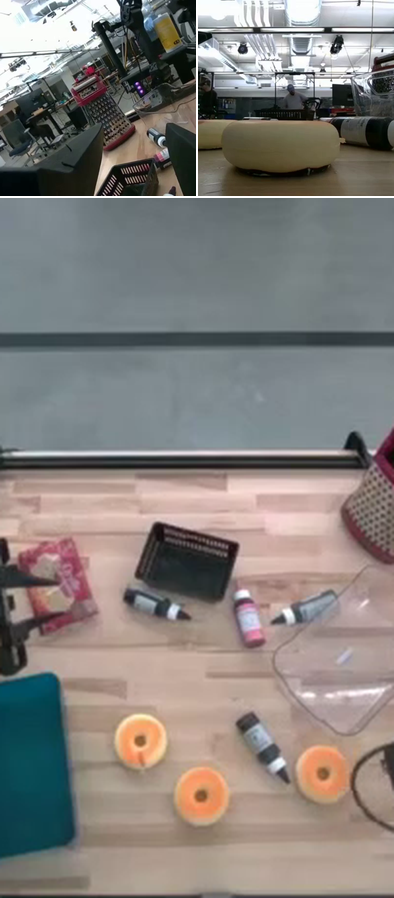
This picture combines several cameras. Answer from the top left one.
Q: What's the camera's distance to the black basket near x=126, y=177?
Options: 40.5 centimeters | 18.7 centimeters
A: 40.5 centimeters
